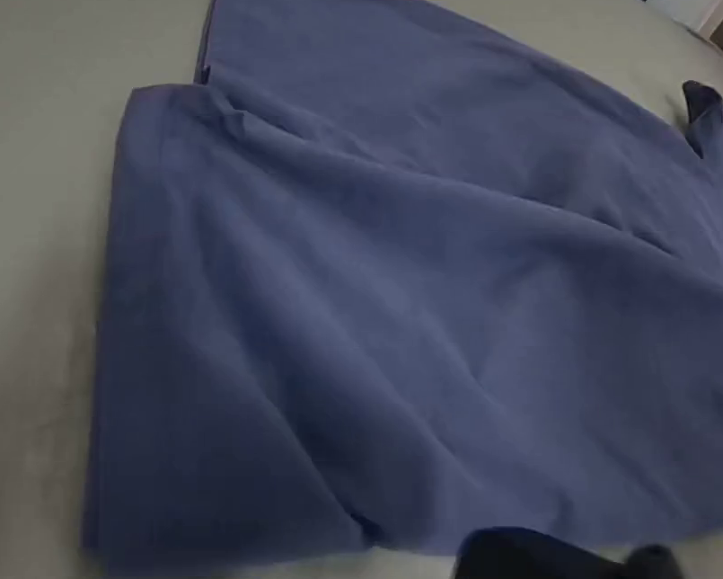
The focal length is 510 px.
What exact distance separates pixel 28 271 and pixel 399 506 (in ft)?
0.44

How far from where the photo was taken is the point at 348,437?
151 millimetres

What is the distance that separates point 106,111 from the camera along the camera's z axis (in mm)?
173

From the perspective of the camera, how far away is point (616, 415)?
21.4 cm

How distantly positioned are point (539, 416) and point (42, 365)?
0.18m

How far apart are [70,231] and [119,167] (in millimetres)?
33

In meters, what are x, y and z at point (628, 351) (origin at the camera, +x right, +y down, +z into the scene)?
(0.134, 0.029, 0.236)

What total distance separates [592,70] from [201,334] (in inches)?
17.30

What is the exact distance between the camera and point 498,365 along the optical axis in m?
0.19

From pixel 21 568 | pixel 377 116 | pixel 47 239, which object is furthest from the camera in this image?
pixel 377 116

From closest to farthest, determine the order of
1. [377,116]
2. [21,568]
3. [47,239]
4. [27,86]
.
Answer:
[21,568] < [47,239] < [27,86] < [377,116]

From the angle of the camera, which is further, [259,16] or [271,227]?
[259,16]

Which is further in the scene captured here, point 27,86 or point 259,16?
point 259,16

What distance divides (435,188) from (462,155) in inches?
1.88

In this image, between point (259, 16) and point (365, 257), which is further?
point (259, 16)

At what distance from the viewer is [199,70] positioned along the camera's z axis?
8.06 inches

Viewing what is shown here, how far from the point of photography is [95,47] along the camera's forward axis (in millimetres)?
188

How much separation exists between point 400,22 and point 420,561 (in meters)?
0.29

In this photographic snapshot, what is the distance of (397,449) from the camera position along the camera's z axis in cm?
15.4

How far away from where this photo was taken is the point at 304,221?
0.18 m

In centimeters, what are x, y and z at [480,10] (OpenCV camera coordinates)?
(11.1, -21.9, 37.9)

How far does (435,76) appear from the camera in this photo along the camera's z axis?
28.0 cm

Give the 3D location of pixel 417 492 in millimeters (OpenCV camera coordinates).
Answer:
(20, 61, 151)
